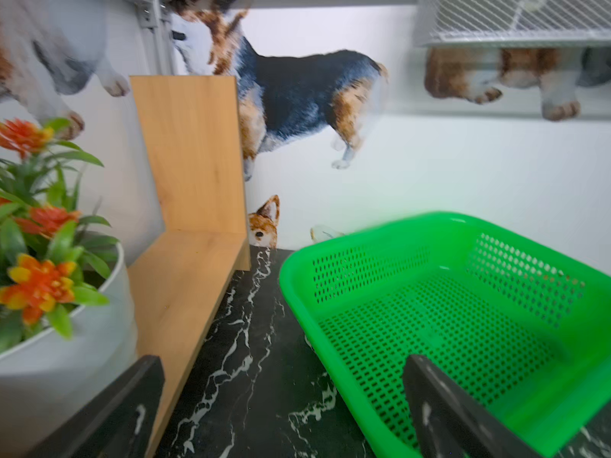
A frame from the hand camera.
### The distance from the gripper fingertips to the green basket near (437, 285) is what? Tell me briefly.
Distance is 0.432 meters.

